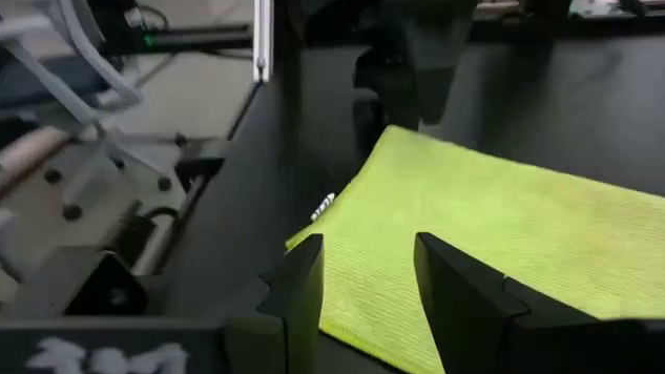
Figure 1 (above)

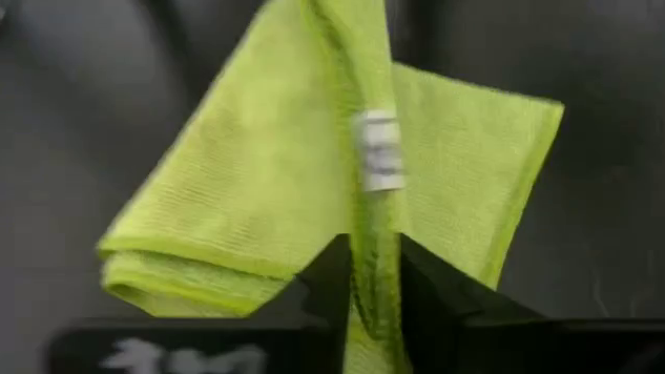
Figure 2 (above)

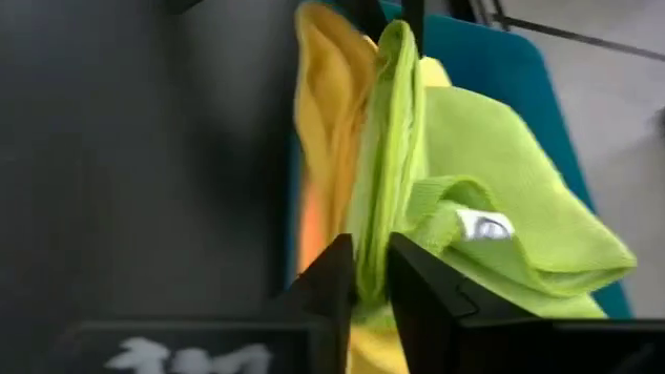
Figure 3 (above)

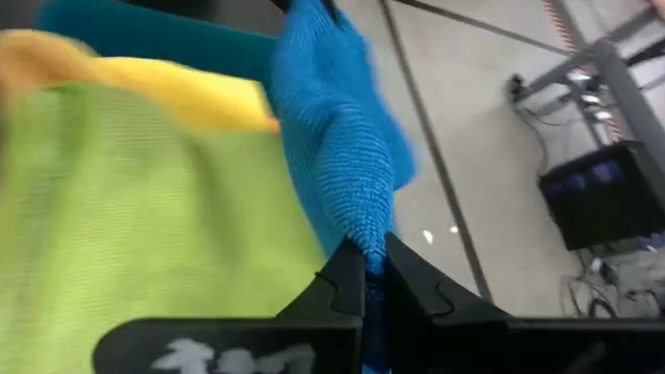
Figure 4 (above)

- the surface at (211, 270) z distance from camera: 16 centimeters
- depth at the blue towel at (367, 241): 9 centimeters
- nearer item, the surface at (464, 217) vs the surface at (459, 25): the surface at (464, 217)
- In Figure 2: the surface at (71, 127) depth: 19 centimeters
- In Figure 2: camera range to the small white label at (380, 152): 12 centimeters
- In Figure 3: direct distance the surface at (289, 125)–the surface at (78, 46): 15 centimeters
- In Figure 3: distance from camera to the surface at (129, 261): 19 centimeters
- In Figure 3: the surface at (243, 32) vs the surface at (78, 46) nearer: the surface at (78, 46)
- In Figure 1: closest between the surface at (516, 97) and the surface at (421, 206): the surface at (421, 206)
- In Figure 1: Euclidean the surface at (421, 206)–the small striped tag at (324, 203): 6 centimeters
